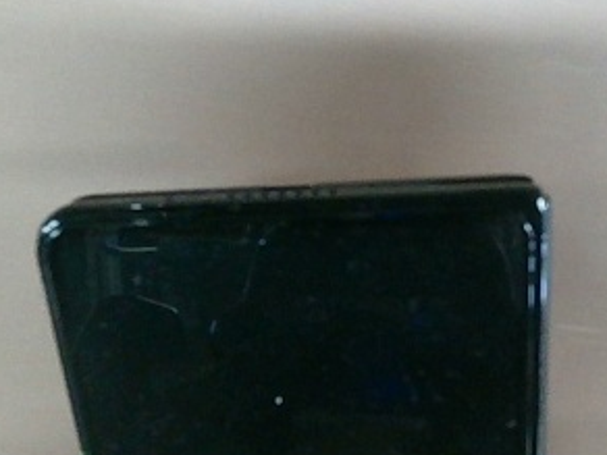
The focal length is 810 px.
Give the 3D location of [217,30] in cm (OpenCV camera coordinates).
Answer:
(-1.8, -4.2, 18.3)

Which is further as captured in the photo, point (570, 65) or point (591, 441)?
point (591, 441)

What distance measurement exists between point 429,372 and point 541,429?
20mm

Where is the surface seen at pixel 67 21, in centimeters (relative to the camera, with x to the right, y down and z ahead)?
(-5.0, -4.4, 18.6)

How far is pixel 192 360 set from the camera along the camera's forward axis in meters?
0.119

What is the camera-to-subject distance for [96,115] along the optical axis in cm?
19.1

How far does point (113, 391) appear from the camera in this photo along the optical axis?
0.403 feet

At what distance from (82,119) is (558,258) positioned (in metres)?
0.114

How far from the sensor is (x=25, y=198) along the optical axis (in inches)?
7.78

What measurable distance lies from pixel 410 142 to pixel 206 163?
0.047 m

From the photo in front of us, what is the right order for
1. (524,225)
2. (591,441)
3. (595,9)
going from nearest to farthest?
(524,225) → (595,9) → (591,441)

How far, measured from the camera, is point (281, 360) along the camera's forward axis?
0.117 metres

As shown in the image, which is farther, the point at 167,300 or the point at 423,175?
the point at 423,175

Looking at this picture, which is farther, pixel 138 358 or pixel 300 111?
pixel 300 111

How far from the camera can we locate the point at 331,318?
0.114 meters

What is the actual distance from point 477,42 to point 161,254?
0.095 meters

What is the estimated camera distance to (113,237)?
0.382 ft

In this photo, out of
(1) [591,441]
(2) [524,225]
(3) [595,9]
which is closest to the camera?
(2) [524,225]

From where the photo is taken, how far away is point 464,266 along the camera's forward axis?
0.109 metres

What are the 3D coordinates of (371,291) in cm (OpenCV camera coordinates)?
(1.0, 0.9, 11.2)

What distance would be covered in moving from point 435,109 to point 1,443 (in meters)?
0.141

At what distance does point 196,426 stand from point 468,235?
51 millimetres

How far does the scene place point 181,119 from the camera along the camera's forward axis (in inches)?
7.42
